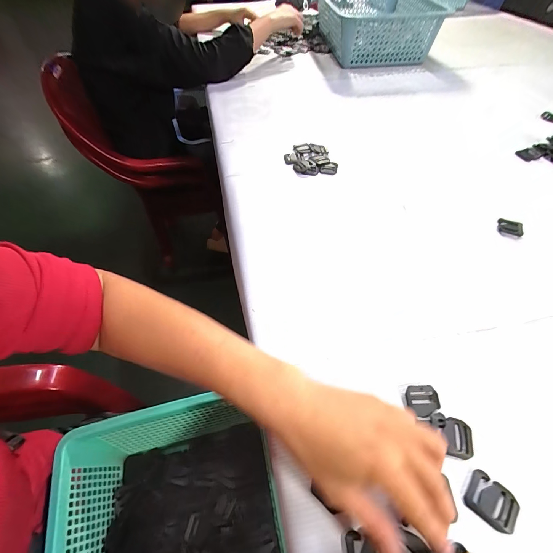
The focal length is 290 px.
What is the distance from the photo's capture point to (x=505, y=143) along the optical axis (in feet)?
1.815

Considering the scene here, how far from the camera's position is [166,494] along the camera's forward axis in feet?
1.149

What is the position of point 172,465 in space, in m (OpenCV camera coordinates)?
(-0.131, 0.239, 0.370)

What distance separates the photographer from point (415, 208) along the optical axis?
1.502 ft

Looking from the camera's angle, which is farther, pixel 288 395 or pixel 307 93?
pixel 307 93

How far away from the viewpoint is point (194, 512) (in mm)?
338

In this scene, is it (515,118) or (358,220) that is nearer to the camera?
(358,220)

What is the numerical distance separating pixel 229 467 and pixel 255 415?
22.1 centimetres

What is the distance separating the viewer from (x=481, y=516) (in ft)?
0.728

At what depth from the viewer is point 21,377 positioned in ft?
1.350

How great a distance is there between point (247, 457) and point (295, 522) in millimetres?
174

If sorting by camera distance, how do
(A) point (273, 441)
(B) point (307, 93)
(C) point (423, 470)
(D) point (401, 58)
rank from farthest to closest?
1. (D) point (401, 58)
2. (B) point (307, 93)
3. (A) point (273, 441)
4. (C) point (423, 470)

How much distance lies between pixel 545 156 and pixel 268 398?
0.661m

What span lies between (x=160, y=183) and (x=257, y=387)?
792mm

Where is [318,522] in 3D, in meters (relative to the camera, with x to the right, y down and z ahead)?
(0.031, 0.184, 0.219)

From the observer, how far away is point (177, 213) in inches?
46.83

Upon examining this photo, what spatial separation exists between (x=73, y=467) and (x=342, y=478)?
308mm

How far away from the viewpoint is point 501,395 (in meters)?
0.283

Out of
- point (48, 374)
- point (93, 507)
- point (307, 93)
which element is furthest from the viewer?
point (307, 93)

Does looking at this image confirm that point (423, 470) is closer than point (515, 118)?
Yes

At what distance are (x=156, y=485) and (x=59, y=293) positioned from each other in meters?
0.273

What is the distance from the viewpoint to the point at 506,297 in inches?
13.46

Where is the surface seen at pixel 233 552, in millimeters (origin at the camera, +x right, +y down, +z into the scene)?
(-48, 302, 320)
